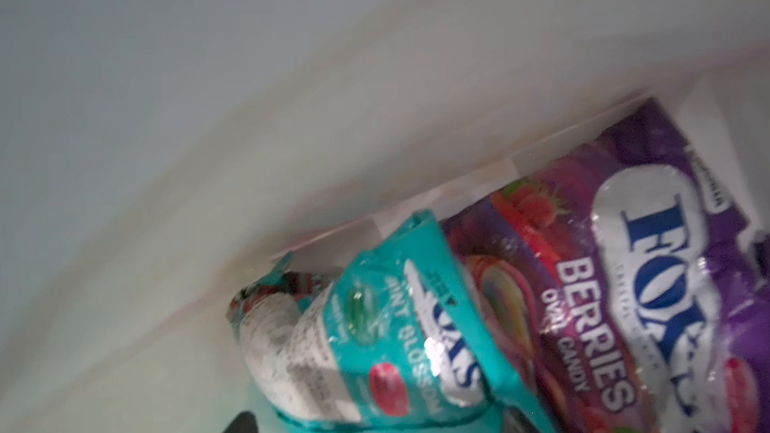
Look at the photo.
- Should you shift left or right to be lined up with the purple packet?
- Right
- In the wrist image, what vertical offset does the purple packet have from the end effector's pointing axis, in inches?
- 0.8 inches up
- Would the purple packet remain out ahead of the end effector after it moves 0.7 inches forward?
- Yes
